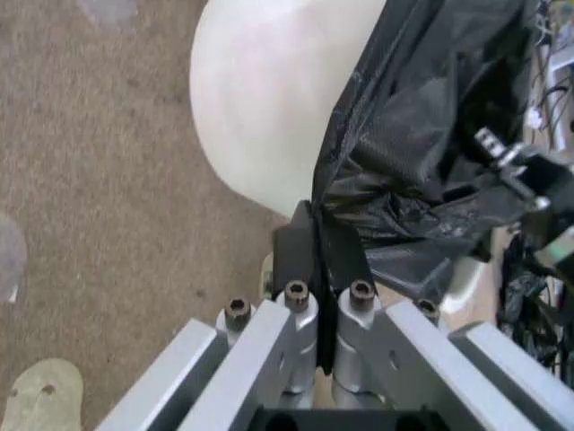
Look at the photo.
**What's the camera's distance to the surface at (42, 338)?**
About 12.1 inches from the camera.

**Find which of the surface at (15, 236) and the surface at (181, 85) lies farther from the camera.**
The surface at (181, 85) is further.

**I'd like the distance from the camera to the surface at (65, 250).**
I'd estimate 12.9 inches.

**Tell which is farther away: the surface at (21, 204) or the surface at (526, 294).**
The farther one is the surface at (526, 294).

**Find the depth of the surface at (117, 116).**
Estimated at 14.6 inches.

